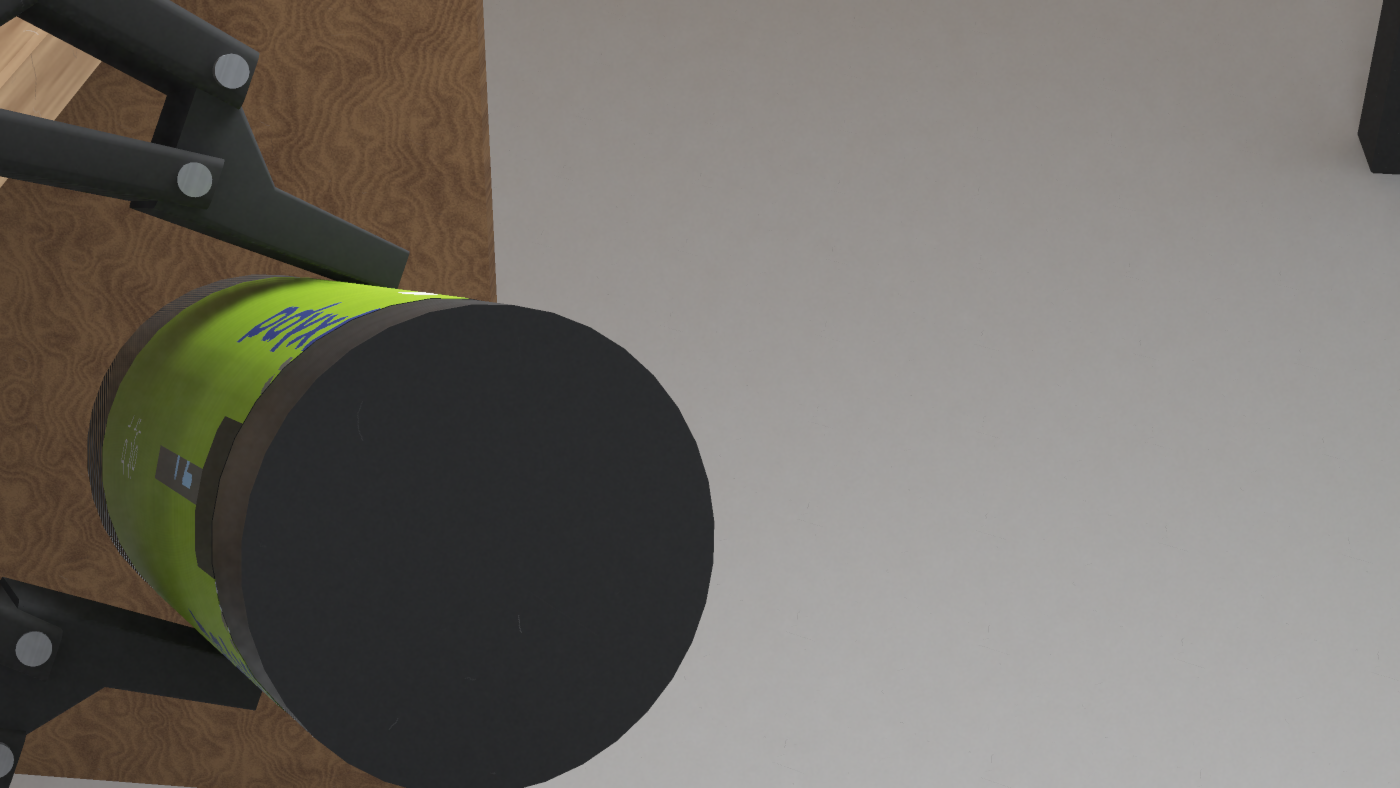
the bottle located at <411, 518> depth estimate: 0.23 m
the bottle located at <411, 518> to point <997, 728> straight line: 1.53 m
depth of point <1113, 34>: 2.87 m
